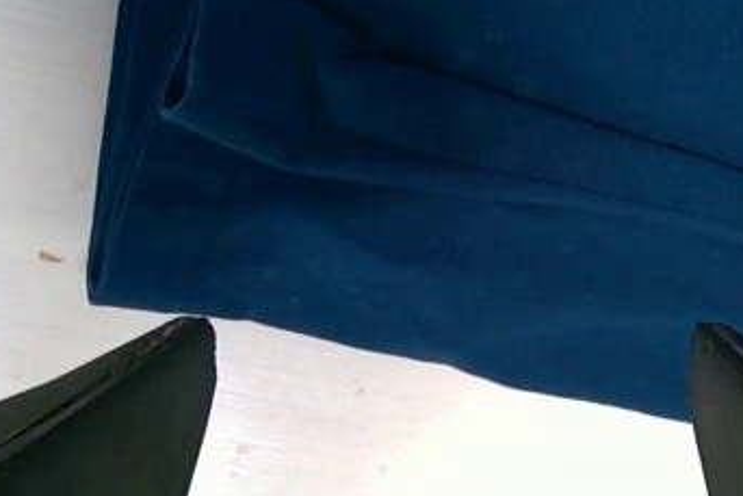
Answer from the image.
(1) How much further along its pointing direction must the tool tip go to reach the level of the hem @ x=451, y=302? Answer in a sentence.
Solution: The forward distance from the fingertips along the approach axis to the hem @ x=451, y=302 is 7.9 centimetres.
